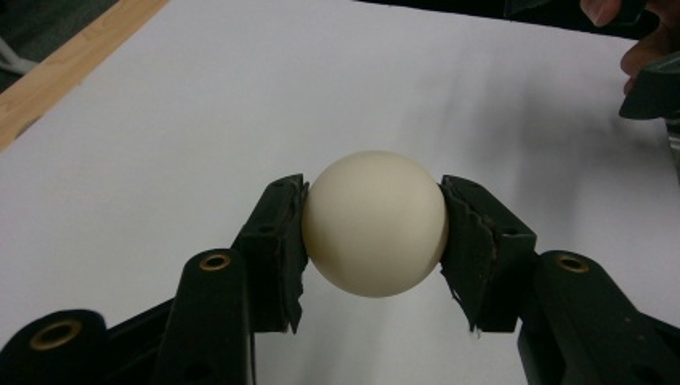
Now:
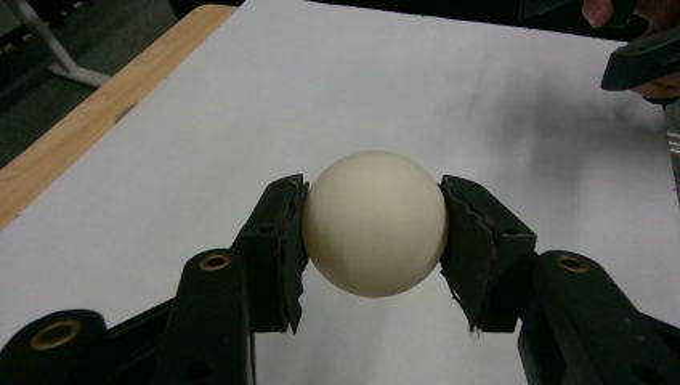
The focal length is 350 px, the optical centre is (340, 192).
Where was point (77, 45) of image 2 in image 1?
[19, 34]
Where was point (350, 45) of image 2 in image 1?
[305, 41]
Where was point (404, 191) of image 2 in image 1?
moved
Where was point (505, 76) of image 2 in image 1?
[485, 77]
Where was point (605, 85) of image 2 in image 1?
[626, 114]
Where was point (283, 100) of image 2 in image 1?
[221, 110]
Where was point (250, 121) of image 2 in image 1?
[180, 138]
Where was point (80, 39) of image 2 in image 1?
[23, 26]
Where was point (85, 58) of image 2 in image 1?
[29, 48]
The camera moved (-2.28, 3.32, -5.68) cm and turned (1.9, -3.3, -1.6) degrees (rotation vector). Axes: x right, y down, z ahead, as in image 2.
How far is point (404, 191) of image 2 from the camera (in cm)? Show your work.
Same point in image 1: it moved, so can't triangulate
Estimated depth ~ 7.6 cm
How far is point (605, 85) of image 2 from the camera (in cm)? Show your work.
Same point in image 1: (626, 114)
Lens distortion: small
Corrected for the turn = (626, 114) rotated by (-1.9, 3.3, 1.6) degrees = (661, 131)
Parallax in x = 661 - 605 = 56 px
Pixels from centre = 661 - 340 = 321 px
Depth = (focal length * move right - pixels from centre * move ahead) / parallax = (350 * (-2.28) - 321 * (-5.68)) / 56 = (-798 - (-1823.28)) / 56 = 1025.28 / 56 = 18.3 cm
